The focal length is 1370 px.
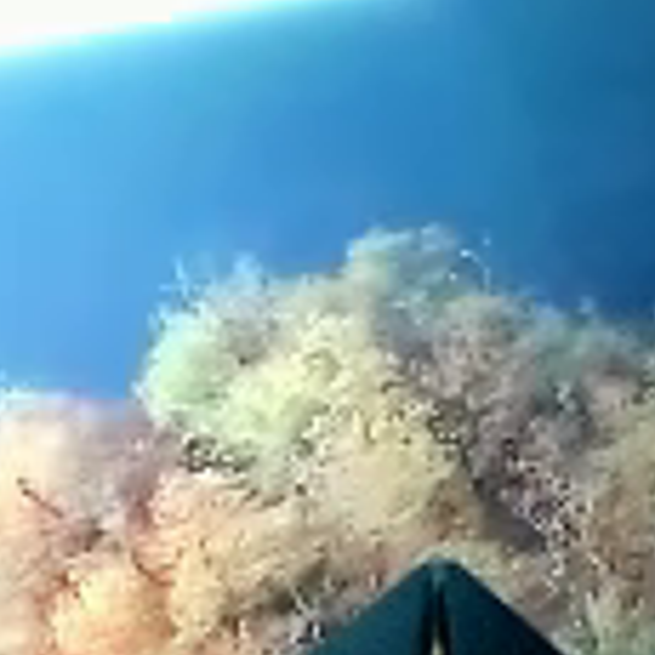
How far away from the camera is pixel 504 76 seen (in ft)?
1.355

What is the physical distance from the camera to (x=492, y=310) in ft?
1.329

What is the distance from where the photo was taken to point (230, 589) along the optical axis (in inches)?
14.61

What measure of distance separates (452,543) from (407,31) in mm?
150

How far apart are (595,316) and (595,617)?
0.301 feet

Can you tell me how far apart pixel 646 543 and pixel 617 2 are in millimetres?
168

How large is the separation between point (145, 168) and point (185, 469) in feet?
0.271

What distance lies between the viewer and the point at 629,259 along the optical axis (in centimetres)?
42.1

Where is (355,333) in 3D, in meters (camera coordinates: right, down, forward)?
(0.008, 0.002, 0.391)

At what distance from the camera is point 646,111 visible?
16.83 inches

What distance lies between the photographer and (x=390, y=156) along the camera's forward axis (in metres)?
0.400

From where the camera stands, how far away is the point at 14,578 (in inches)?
13.95

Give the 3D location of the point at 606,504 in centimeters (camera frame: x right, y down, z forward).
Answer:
(8.5, 5.4, 41.0)

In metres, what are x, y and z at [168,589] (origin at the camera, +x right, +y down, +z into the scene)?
(-0.043, 0.070, 0.366)

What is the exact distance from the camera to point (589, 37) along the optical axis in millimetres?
423

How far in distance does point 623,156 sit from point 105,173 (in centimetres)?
15.9

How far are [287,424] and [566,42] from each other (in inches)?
5.79

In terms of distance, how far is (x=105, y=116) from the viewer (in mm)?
376
